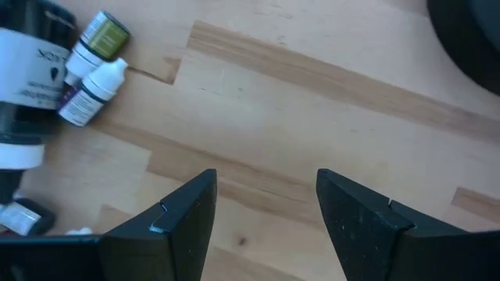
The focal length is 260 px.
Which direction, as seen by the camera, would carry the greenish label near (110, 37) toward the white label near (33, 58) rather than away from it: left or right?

left

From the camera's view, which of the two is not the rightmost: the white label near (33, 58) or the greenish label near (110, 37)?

the white label

